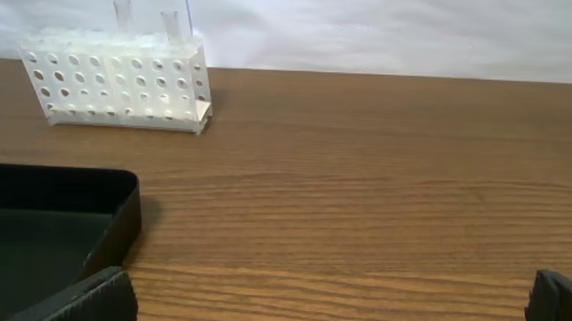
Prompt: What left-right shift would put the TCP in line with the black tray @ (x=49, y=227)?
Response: Left 23.7 cm

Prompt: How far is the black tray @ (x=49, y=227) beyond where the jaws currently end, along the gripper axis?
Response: Approx. 16.0 cm

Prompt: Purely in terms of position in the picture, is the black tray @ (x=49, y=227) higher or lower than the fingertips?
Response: Higher

